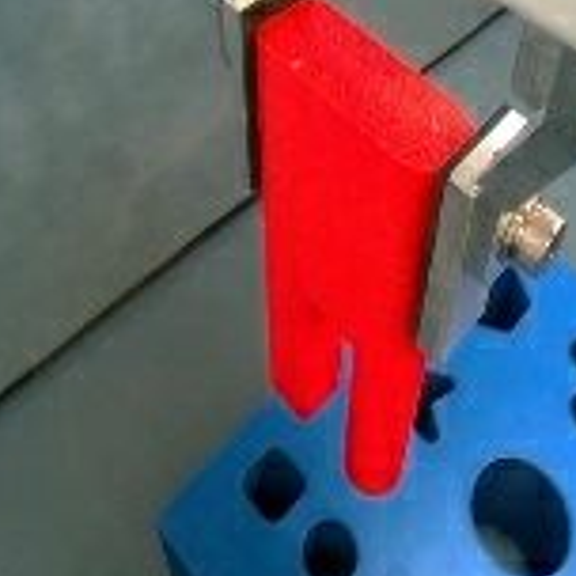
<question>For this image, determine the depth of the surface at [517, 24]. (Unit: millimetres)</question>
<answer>549 millimetres.</answer>
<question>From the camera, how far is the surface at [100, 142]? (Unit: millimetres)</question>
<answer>356 millimetres.</answer>
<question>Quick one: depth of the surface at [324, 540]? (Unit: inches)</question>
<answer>9.8 inches.</answer>
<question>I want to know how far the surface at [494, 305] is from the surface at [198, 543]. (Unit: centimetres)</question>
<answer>19.5 centimetres.</answer>
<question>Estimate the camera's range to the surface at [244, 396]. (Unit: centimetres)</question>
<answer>33.5 centimetres.</answer>
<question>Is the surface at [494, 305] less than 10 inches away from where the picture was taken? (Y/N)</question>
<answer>N.</answer>
